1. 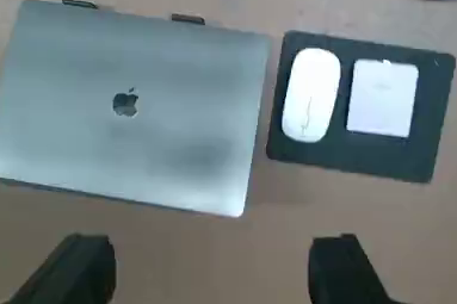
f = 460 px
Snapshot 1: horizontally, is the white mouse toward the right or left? Right.
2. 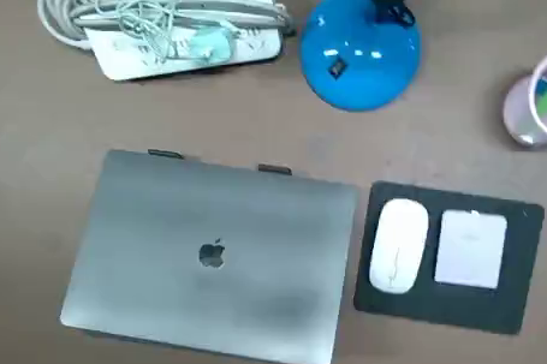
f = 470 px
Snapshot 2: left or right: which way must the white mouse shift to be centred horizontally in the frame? Left.
